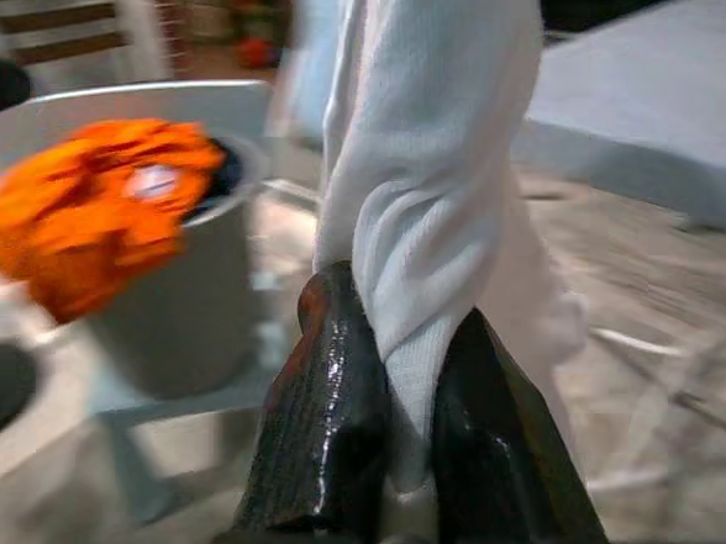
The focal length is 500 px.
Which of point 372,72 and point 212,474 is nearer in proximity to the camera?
point 372,72

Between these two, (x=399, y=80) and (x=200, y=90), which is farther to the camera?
(x=200, y=90)

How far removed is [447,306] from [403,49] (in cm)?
3.4

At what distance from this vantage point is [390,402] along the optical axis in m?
0.061

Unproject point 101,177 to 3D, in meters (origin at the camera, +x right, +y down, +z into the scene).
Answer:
(-0.294, -0.107, 0.557)

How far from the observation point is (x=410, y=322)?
0.064 m

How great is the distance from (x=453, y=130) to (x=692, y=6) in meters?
1.055

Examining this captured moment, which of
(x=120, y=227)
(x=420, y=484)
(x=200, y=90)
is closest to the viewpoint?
(x=420, y=484)

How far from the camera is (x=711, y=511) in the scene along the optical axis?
0.862m

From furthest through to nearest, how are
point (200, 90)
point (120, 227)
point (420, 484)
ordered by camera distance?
point (200, 90) → point (120, 227) → point (420, 484)

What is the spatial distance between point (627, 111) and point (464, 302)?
0.439 metres

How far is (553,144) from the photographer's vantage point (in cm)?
42.1

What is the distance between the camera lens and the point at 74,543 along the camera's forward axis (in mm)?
823

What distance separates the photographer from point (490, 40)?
0.211 feet

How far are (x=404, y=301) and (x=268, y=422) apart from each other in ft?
0.073

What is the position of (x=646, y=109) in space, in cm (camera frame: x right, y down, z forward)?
(24.1, -13.9, 43.1)

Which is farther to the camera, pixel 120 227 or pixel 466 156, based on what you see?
pixel 120 227

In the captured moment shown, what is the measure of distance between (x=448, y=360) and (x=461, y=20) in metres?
0.043

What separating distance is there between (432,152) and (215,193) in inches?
22.30

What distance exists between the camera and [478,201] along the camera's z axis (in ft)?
0.217

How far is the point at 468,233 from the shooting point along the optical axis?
0.216ft

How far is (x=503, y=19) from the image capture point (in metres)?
0.064

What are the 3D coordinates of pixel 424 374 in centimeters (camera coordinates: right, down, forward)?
(0.7, 1.3, 6.2)
